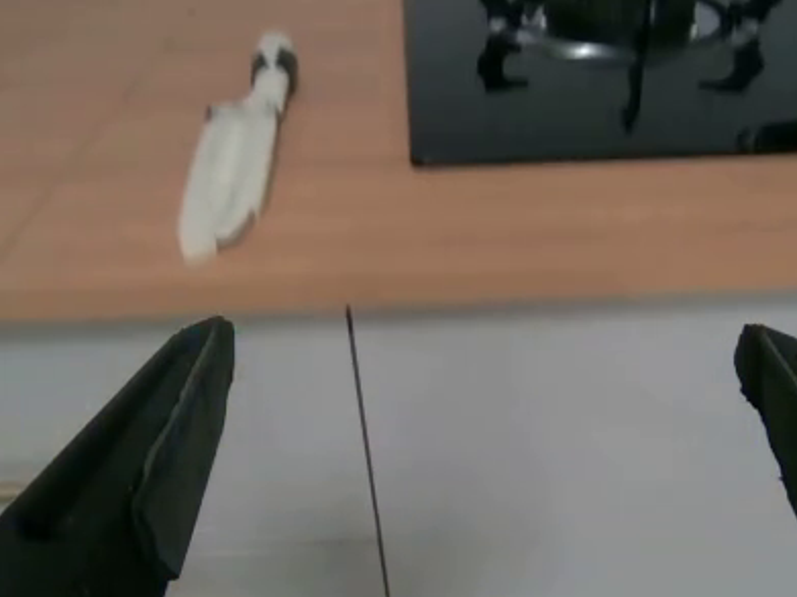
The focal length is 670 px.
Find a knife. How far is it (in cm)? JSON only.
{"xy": [235, 159], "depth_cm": 32.1}
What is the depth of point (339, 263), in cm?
27.8
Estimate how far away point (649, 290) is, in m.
0.281
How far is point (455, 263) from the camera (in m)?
0.279
